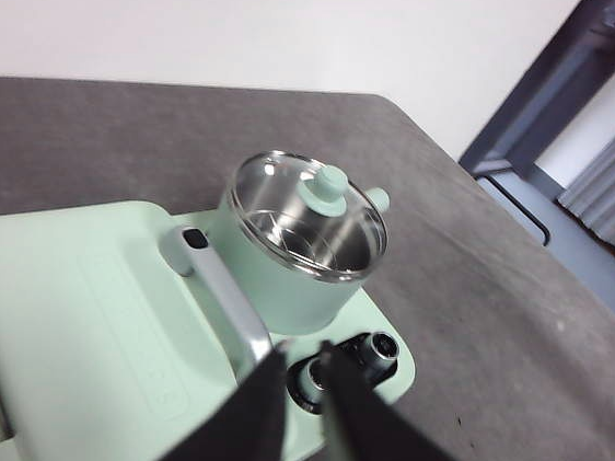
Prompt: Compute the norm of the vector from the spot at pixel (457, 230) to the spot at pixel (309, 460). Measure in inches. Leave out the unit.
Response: 20.8

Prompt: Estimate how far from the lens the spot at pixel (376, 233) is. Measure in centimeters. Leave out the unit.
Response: 47.4

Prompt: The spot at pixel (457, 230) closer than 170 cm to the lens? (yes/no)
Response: Yes.

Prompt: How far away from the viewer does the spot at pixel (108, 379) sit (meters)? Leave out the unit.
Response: 0.320

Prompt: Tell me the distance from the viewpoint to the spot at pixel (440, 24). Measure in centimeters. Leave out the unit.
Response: 108.7

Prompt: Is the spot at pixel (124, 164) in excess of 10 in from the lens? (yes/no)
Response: Yes.

